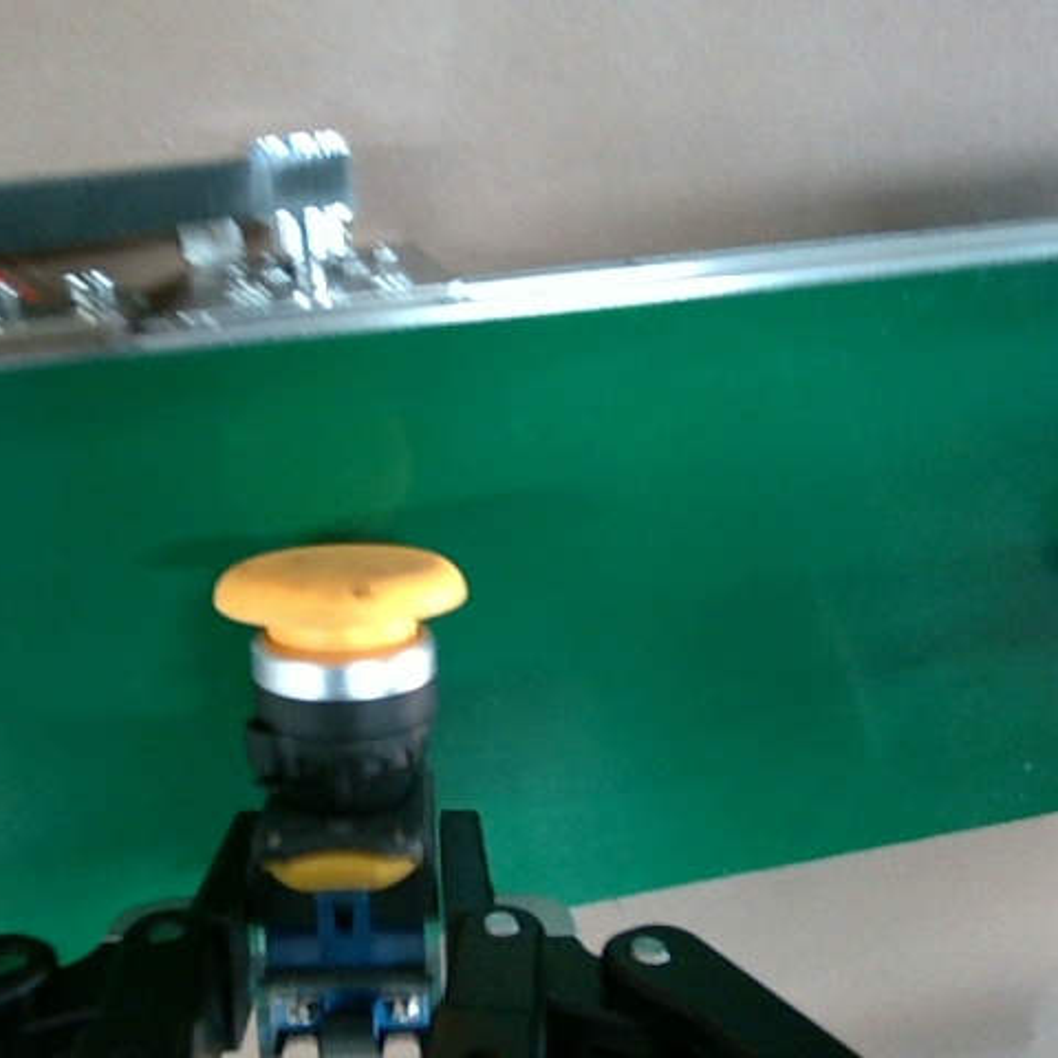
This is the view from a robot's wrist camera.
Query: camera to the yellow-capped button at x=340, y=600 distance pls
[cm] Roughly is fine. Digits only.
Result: 13
